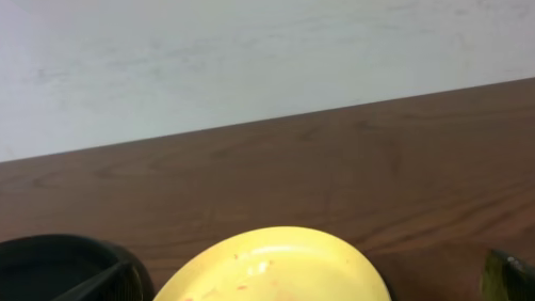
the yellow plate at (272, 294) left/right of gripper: Left
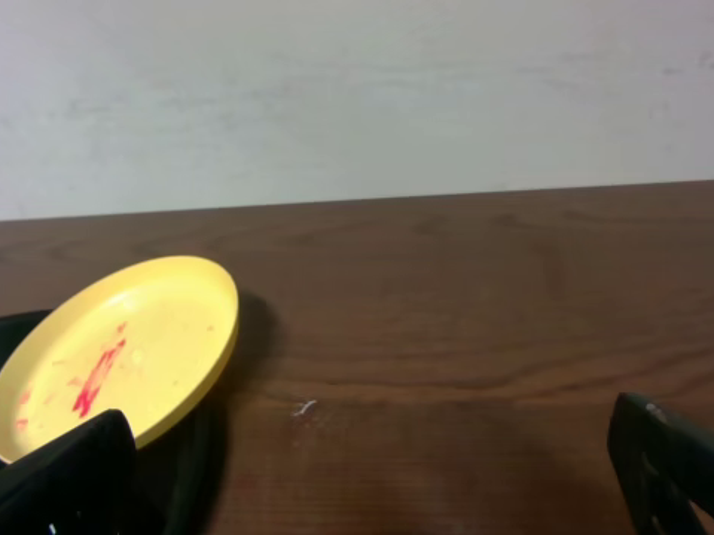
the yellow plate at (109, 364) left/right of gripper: Left
